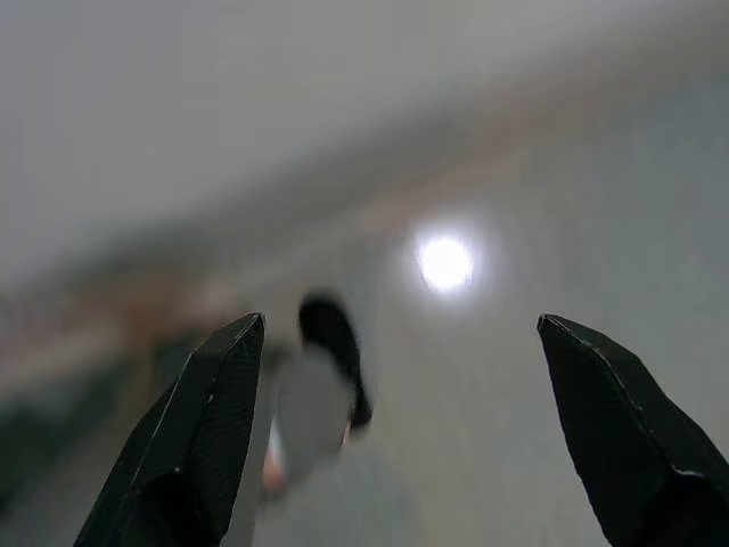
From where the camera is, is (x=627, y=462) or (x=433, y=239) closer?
(x=627, y=462)

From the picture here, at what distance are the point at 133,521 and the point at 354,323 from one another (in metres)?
0.58

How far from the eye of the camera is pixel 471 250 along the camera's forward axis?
64.1 centimetres

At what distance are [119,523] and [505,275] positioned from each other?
61.9 cm

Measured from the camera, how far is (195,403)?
7.6 centimetres

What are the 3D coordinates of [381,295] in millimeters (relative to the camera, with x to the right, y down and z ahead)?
(22, 43, 638)

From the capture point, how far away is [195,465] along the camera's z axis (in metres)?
0.07

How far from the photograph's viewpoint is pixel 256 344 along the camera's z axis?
108 mm

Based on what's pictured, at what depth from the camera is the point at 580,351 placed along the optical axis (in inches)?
3.69

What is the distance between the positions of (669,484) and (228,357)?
3.01 inches

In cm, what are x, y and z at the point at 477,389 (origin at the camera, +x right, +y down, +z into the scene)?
(15.8, 17.4, 63.9)

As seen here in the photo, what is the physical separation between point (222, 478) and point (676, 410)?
7.8cm

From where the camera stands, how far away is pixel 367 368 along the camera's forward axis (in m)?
0.63

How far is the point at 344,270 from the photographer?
618 millimetres

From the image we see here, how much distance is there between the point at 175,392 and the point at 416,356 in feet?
1.90

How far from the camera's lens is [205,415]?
0.08 metres

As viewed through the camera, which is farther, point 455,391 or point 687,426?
point 455,391

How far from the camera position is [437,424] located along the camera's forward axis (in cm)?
63.7

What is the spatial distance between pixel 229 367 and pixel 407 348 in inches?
22.09

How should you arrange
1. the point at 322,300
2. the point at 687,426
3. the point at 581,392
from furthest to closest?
the point at 322,300
the point at 581,392
the point at 687,426

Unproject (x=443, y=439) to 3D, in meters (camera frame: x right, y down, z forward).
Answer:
(0.110, 0.244, 0.637)

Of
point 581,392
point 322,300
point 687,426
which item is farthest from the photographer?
point 322,300

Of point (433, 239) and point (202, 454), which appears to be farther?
point (433, 239)
